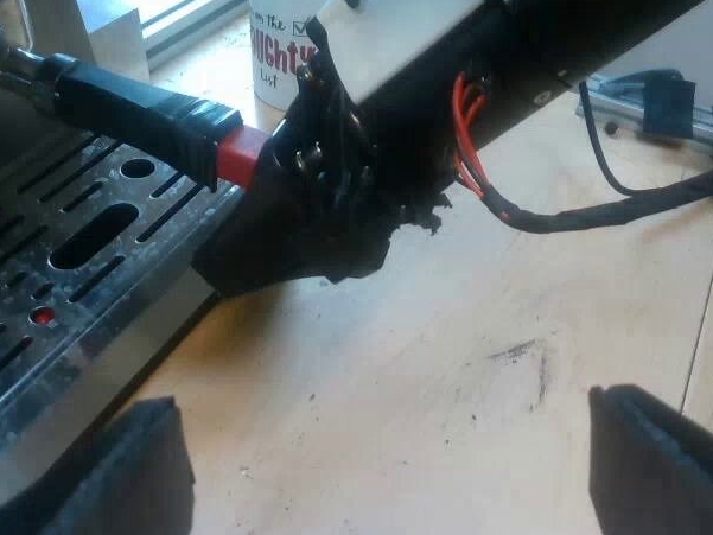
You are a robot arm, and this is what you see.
true distance the slotted metal drip tray at pixel 110,320 to the holder at pixel 12,59: 119 millimetres.
depth of the slotted metal drip tray at pixel 110,320: 338 millimetres.
depth to point 578,183: 534 millimetres.
the holder at pixel 12,59 range from camera: 293 millimetres.
camera-to-white mug at pixel 282,42 distance: 537 millimetres.
the white mug at pixel 282,42 → the pale wooden worktop at pixel 477,367 length: 288 millimetres.
3D distance between point 127,253 and point 17,186: 83 millimetres.
point 578,183 ↔ point 127,295 distance: 341 millimetres.
